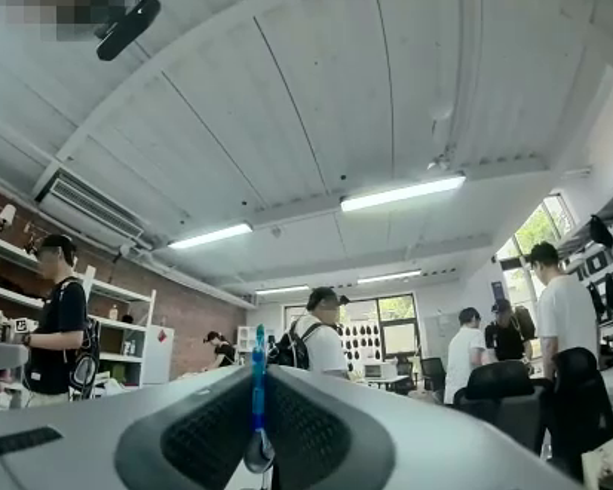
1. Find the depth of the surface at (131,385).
Approx. 216 cm
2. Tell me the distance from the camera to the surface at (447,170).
Approx. 238 cm
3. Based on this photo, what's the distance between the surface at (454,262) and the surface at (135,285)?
Approx. 643 cm
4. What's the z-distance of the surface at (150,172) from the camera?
Approx. 204 cm
